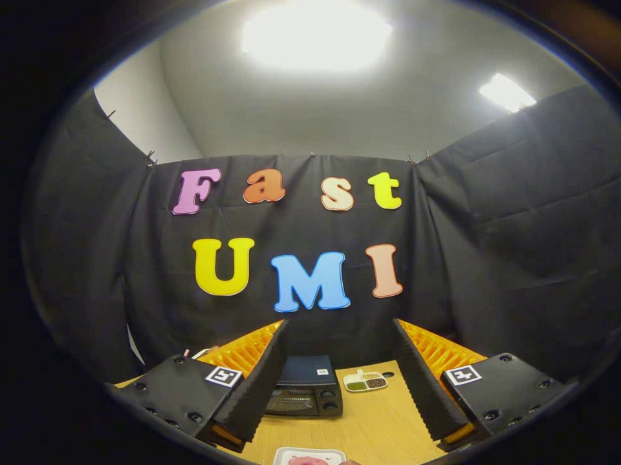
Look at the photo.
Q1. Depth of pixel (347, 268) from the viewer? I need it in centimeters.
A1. The camera is 101.3 cm from pixel (347, 268).

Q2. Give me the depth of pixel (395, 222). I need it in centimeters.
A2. Pixel (395, 222) sits about 114.6 cm away.

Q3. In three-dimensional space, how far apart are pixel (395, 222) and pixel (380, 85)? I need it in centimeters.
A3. Estimated: 207.5 cm.

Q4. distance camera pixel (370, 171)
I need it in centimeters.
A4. 130.5 cm.

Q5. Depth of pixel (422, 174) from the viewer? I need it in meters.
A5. Maybe 1.237 m.

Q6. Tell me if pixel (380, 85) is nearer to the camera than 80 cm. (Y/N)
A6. N

